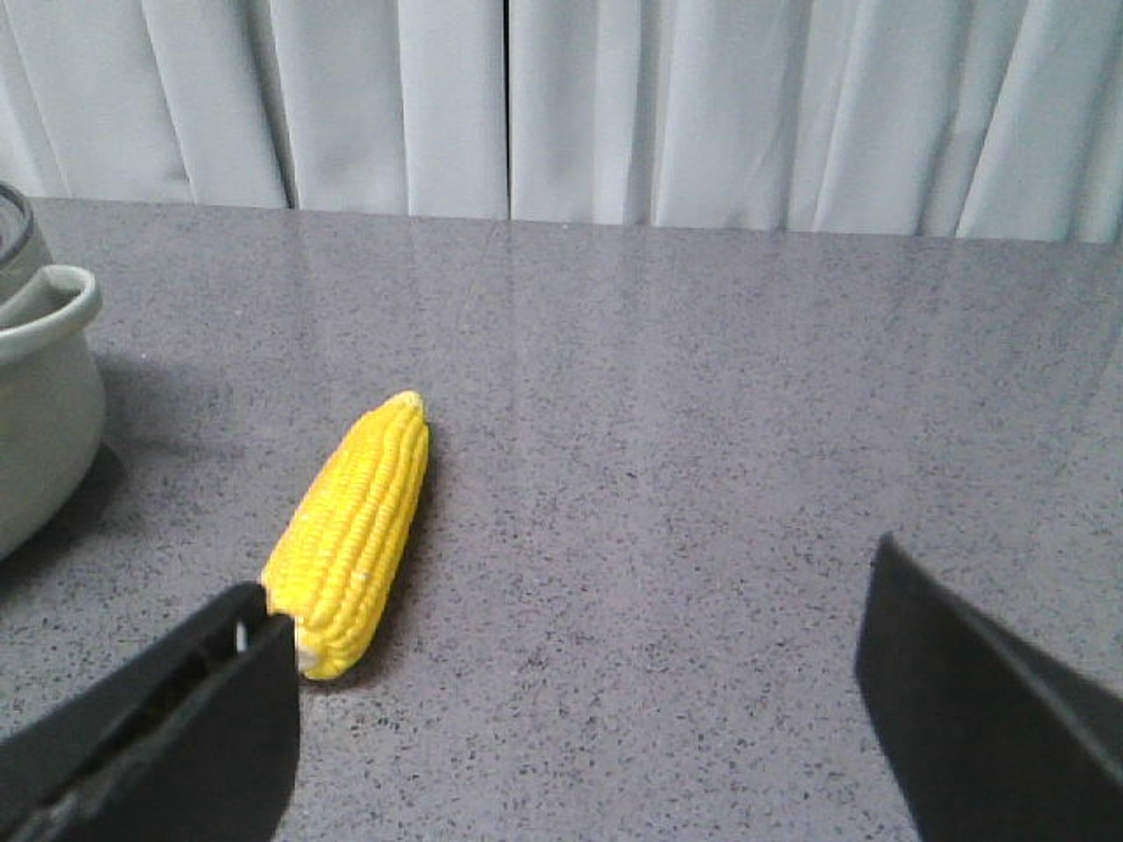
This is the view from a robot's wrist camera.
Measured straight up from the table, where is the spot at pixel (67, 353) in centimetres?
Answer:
Around 8.2 centimeters
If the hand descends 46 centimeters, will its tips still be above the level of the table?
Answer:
No
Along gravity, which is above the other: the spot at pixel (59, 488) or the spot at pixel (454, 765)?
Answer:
The spot at pixel (59, 488)
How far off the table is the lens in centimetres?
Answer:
Around 28.7 centimeters
